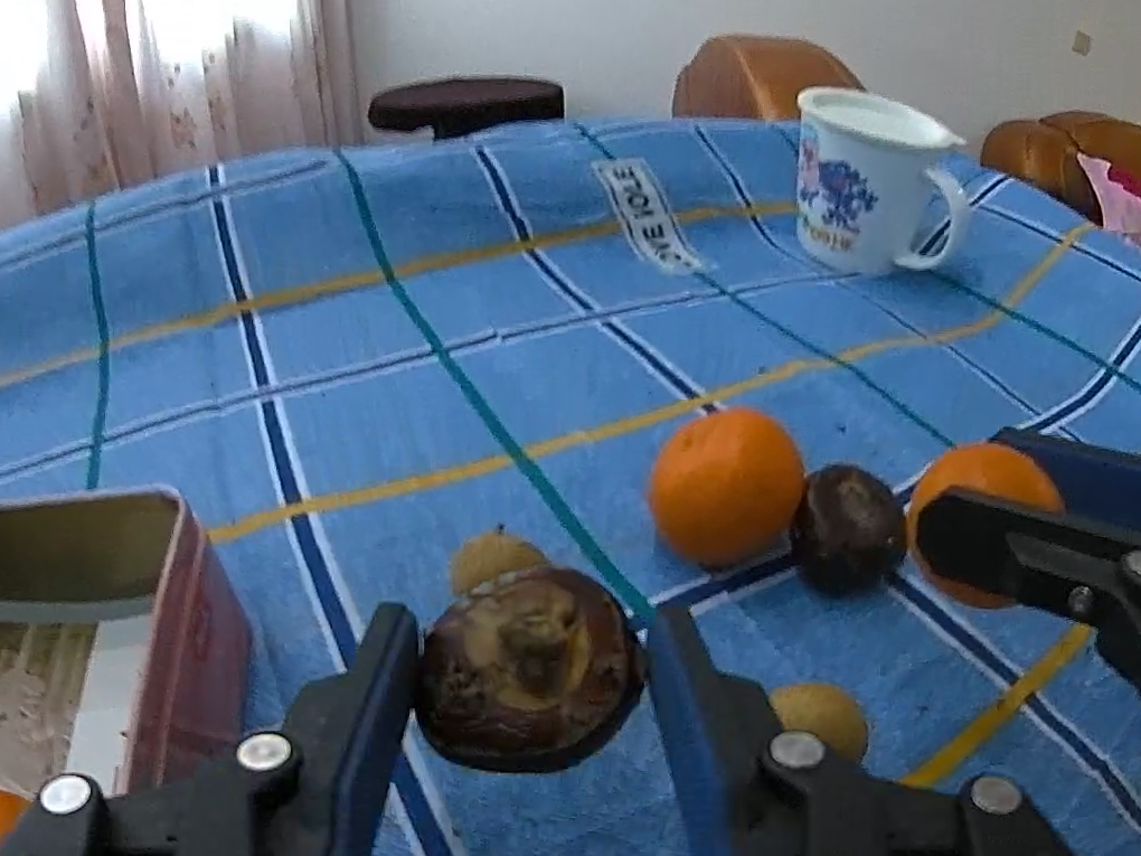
1. A crop window starts centred on the image; to move it farther from the white mug, should it slide right or left?
left
2. If the shrivelled brown fruit at pixel (535, 665) and the white mug swapped places, would the shrivelled brown fruit at pixel (535, 665) end up farther right in the picture?
yes
3. Relative to the small yellow-brown fruit at pixel (820, 711), is the camera's pointing error a leftward one?
yes
4. Sweeping your eyes across the image from right to left, which do you reach first, the small yellow-brown fruit at pixel (820, 711) or the shrivelled brown fruit at pixel (535, 665)?
the small yellow-brown fruit
5. When sorting by increasing size, is it an error if the white mug comes earlier than the shrivelled brown fruit at pixel (535, 665)?
yes
6. Set down on a tray, which would leave less free space on it, the shrivelled brown fruit at pixel (535, 665) or the white mug?
the white mug
